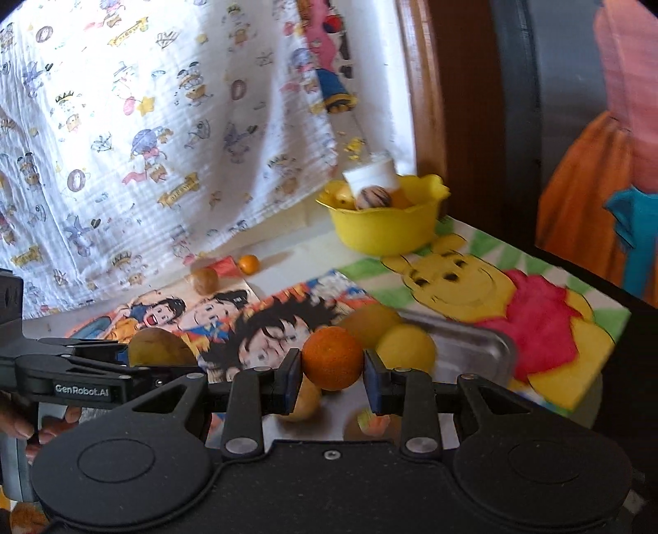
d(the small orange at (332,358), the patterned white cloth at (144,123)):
16.9 in
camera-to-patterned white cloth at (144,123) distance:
13.3 in
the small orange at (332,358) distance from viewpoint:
5.3 in
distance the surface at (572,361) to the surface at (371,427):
9.5 in
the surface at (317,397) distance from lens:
9.9 in
